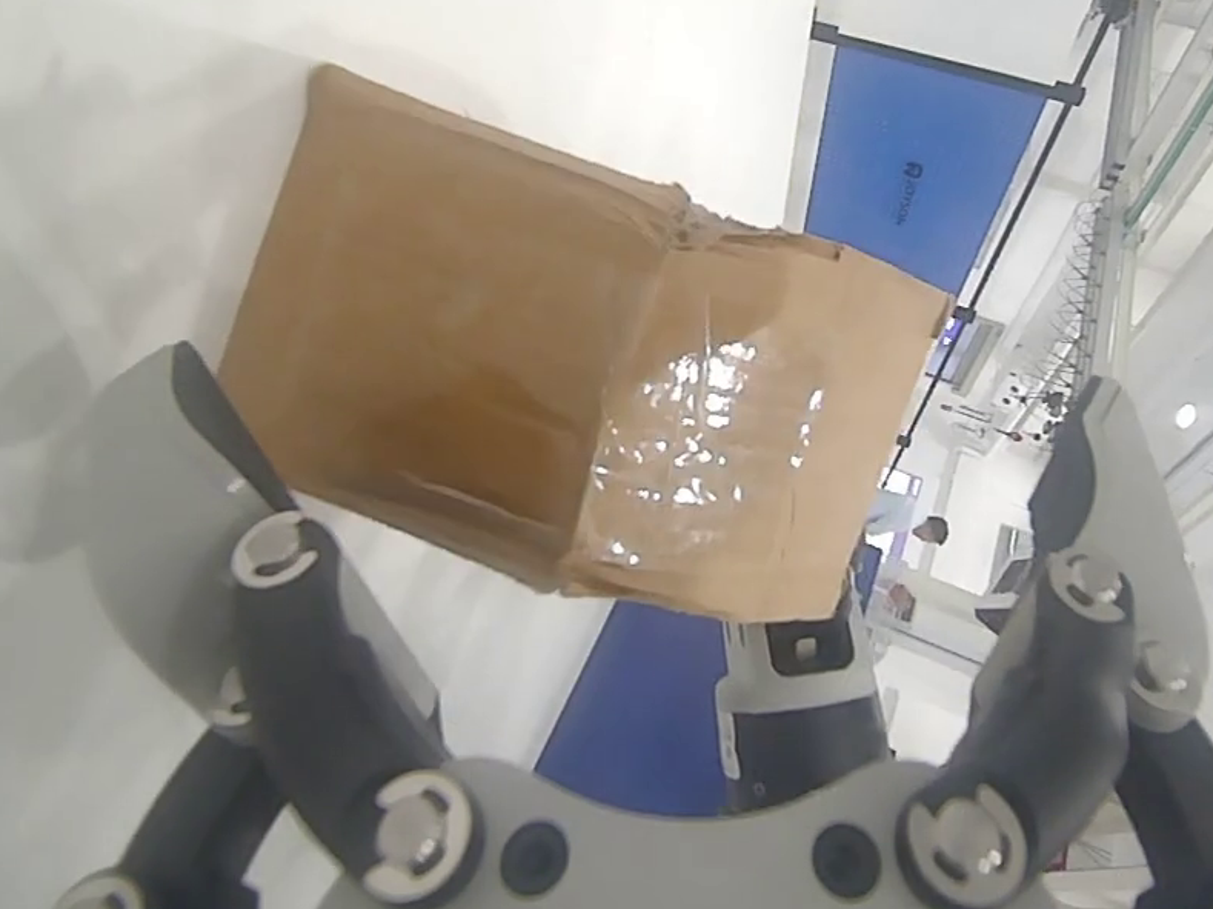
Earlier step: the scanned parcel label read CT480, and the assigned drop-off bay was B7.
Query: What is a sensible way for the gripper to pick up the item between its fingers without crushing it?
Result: Grip opposite sides gently and evenly
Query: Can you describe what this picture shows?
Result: A two-fingered robot gripper is reaching toward a brown cardboard box on a white surface, with blue panels and a person in a bright room behind it.
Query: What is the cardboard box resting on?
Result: The cardboard box is resting on a white surface.
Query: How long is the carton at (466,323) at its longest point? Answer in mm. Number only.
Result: 127
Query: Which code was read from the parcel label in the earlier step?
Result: The parcel label read CT480.
